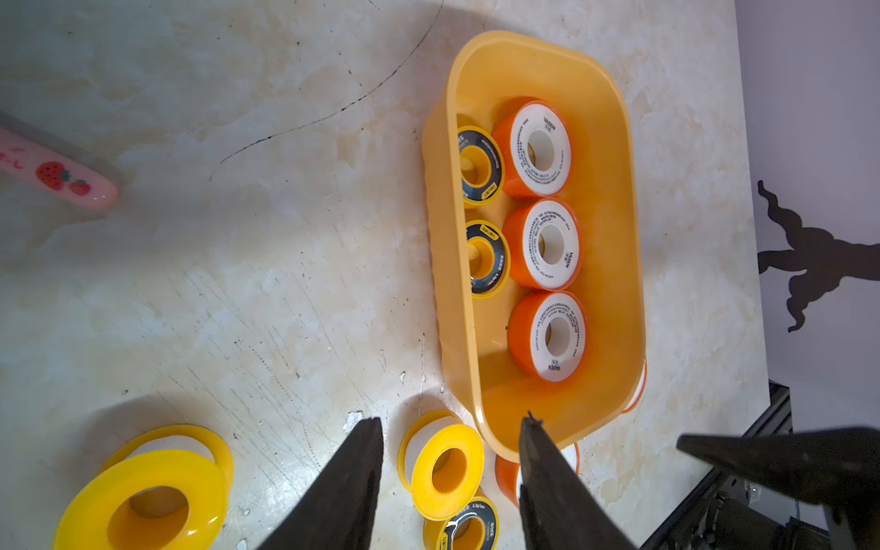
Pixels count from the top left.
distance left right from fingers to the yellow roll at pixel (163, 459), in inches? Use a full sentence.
The TCP must translate sideways to align with the yellow roll at pixel (163, 459), by 4.8 in to the left.
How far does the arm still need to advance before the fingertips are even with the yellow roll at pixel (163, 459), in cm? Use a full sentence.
The along-axis distance from the fingertips to the yellow roll at pixel (163, 459) works out to 2.2 cm.
